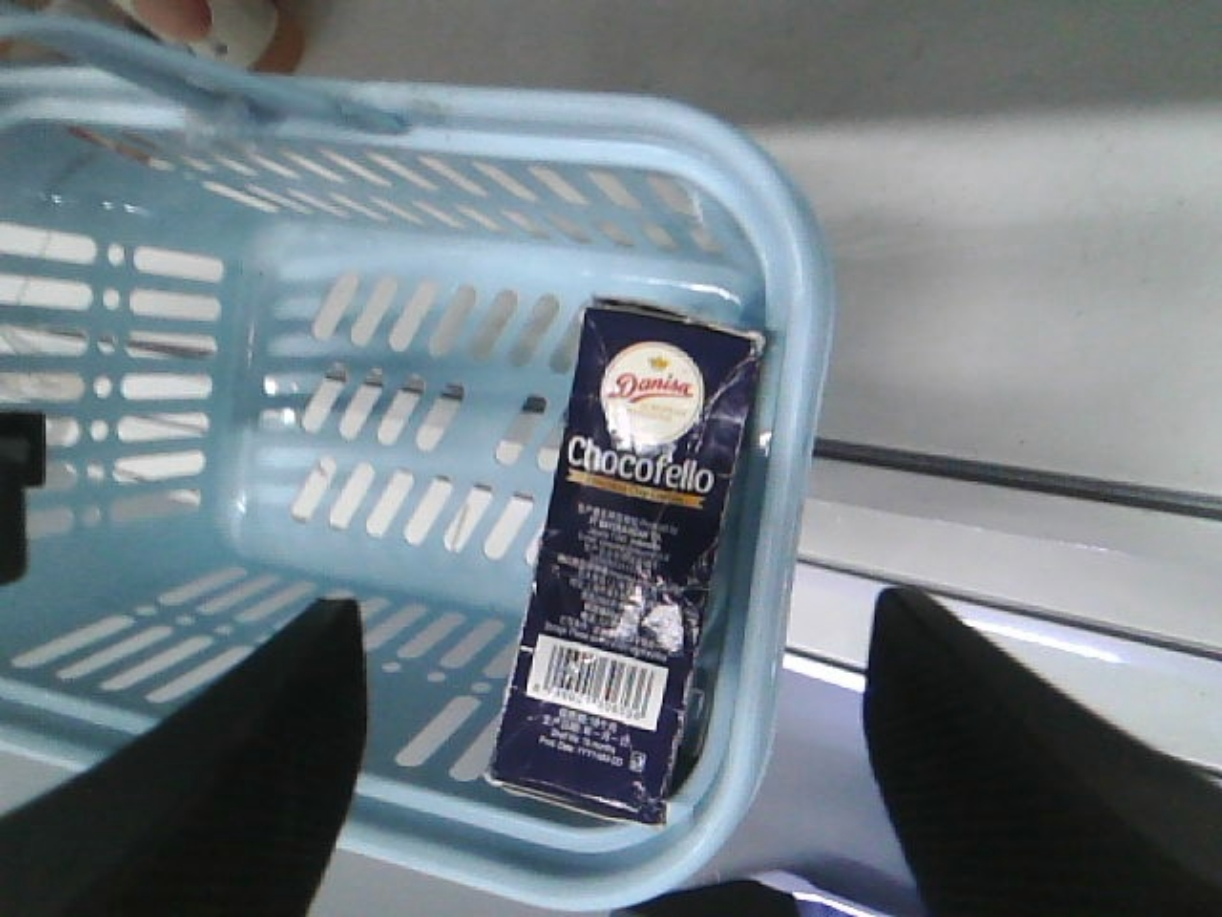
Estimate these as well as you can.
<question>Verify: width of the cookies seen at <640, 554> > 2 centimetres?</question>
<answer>Yes.</answer>
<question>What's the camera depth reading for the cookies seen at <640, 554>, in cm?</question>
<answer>20.7 centimetres.</answer>
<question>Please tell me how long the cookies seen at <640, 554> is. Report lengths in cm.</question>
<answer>11.3 centimetres.</answer>
